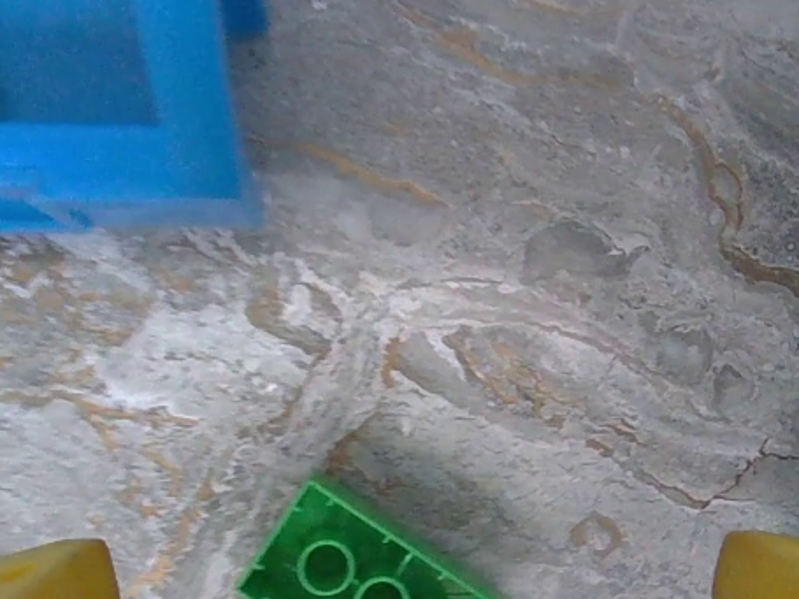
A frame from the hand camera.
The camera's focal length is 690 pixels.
Q: After a quarter turn to the right, which edge would the blue plastic tray at <21, 178> be closer to, the bottom or top?
A: top
Q: If this photo were rotated 180 degrees, would the blue plastic tray at <21, 178> end up right of centre?
A: yes
